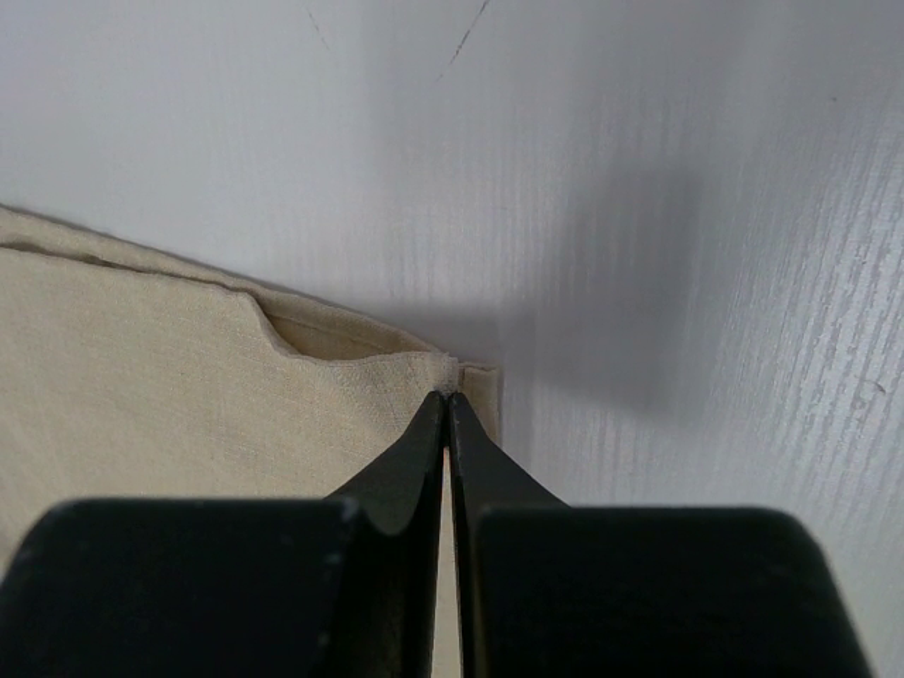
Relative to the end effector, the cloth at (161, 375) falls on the left.
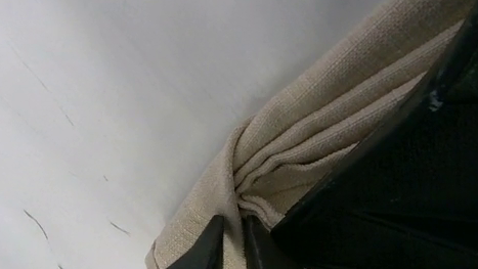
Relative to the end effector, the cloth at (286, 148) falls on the right.
